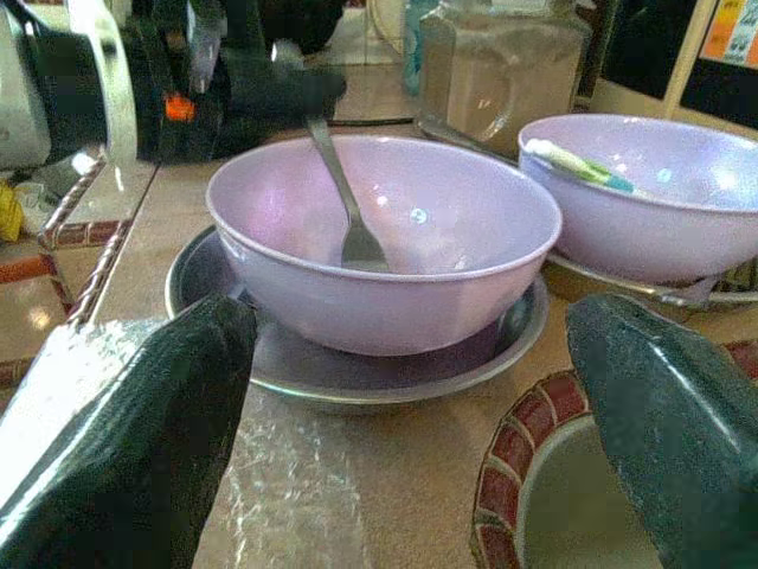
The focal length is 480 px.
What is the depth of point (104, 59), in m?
0.18
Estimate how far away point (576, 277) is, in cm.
21.8
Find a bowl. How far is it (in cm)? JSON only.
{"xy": [467, 230], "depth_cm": 22.9}
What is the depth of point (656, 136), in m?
0.29
